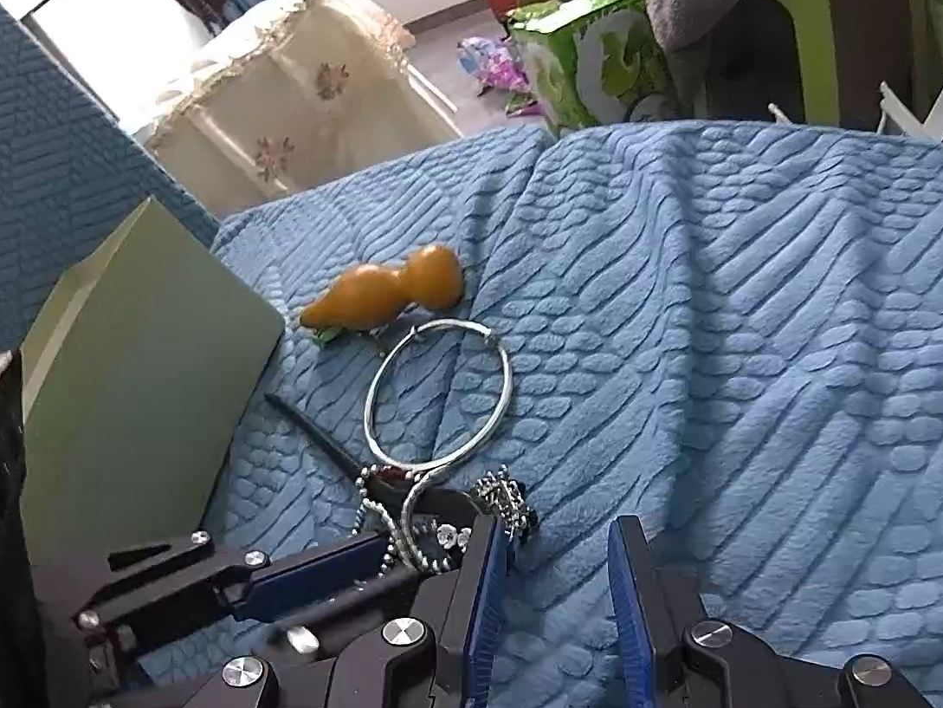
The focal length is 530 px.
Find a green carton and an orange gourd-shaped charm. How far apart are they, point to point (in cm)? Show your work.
Green carton: at (594, 61), depth ≈ 57.7 cm
Orange gourd-shaped charm: at (368, 295), depth ≈ 21.4 cm
Offset in the image plane ≈ 40.2 cm
Depth offset = 57.7 − 21.4 = 36.3 cm
Distance = √(offset in the image plane² + depth offset²) = √(40.2² + 36.3²) = 54.2 cm
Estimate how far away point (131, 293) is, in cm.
18.2
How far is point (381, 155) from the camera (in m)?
0.68
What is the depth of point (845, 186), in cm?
18.2
